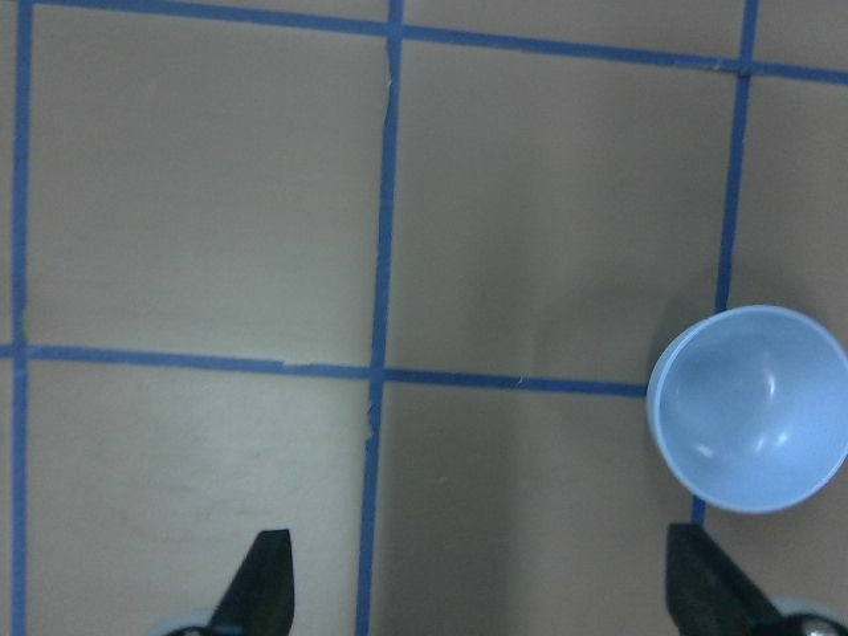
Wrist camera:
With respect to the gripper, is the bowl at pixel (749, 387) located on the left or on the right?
right

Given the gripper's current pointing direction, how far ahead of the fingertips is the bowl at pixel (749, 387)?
28.0 centimeters

